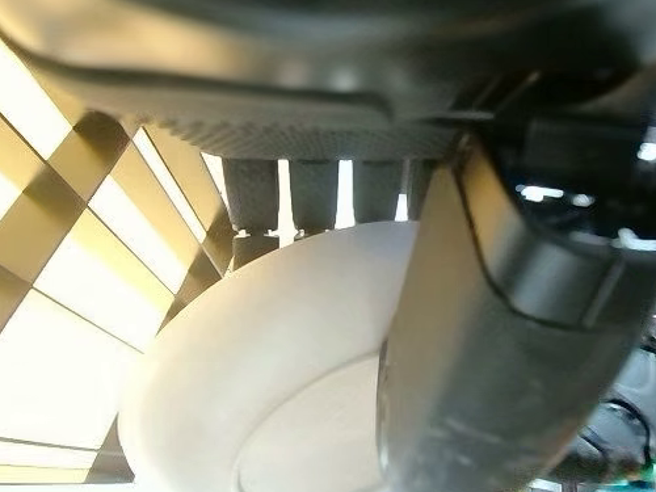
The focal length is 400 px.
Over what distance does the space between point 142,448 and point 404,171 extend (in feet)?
0.30

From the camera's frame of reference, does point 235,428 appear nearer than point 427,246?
No

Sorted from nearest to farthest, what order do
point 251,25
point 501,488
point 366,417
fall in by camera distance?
point 251,25 → point 501,488 → point 366,417

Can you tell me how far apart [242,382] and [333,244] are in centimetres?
3.5

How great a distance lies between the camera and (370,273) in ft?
0.28

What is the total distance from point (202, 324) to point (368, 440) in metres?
0.06

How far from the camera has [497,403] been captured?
0.190 ft

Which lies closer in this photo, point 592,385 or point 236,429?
point 592,385

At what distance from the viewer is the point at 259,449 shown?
0.332 feet

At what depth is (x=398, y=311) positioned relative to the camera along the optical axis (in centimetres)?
7.6

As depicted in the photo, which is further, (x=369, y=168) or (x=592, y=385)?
(x=369, y=168)

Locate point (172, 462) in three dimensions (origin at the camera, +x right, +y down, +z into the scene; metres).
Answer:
(-0.037, 0.051, 0.095)

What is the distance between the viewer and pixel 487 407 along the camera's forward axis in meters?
0.06

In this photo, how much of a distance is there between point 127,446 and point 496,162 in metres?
0.11

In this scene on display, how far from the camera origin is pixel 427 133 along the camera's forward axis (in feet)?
0.20

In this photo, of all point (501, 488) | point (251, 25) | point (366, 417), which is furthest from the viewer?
point (366, 417)

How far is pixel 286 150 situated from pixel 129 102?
30mm

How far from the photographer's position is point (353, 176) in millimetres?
102

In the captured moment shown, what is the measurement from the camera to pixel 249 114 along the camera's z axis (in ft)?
0.20

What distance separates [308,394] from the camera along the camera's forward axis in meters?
0.09

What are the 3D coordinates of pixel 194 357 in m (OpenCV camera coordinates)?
(-0.029, 0.024, 0.088)

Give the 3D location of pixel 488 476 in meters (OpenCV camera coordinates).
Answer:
(0.030, 0.043, 0.069)

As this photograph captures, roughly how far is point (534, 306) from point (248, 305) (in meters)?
0.06
